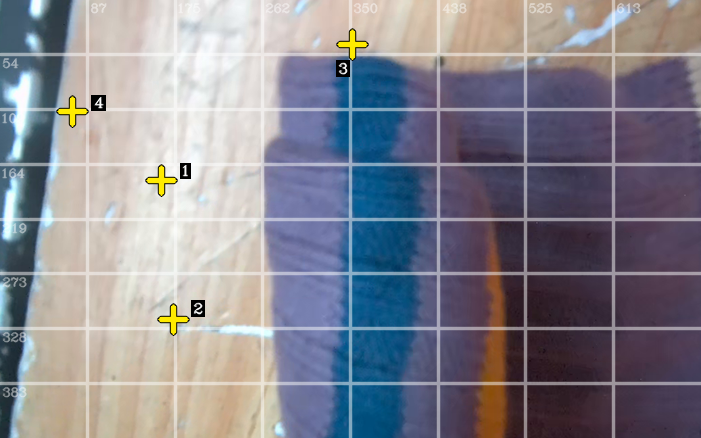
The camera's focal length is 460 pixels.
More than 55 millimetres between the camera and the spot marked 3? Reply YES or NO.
YES.
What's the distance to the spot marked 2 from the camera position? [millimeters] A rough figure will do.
~98 millimetres.
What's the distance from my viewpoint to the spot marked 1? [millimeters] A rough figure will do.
~92 millimetres.
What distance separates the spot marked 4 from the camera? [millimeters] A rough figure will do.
~90 millimetres.
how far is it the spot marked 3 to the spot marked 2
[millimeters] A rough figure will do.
~64 millimetres.
